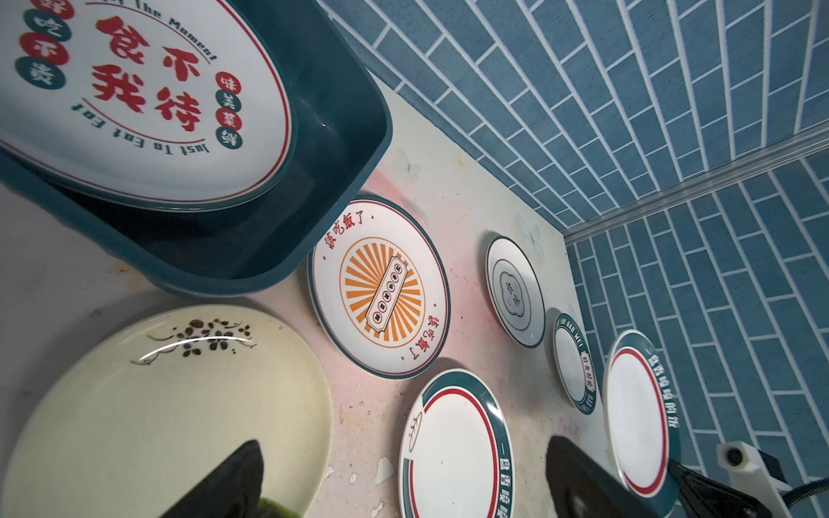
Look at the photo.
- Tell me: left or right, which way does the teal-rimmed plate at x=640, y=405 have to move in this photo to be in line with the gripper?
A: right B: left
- B
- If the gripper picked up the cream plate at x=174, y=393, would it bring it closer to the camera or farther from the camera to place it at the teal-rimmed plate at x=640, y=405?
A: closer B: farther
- B
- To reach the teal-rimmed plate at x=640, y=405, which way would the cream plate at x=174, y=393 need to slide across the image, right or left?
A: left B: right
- B
